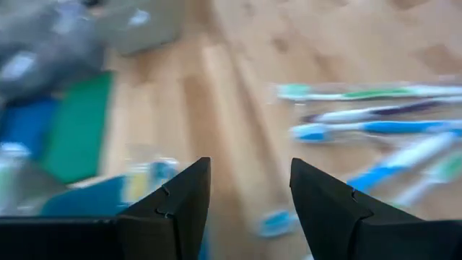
Q: Looking at this photo, which direction (right or left) should the gripper shift to avoid the blue toothbrush at pixel [422, 150]?
A: Left.
Q: Is the blue toothbrush at pixel [422, 150] positioned on the right or on the left of the green-bristled toothbrush at pixel [296, 92], as seen in the image?
A: Right.
Q: With the blue toothbrush at pixel [422, 150] as the reference, is the green-bristled toothbrush at pixel [296, 92] down or up on screen?
A: Up.
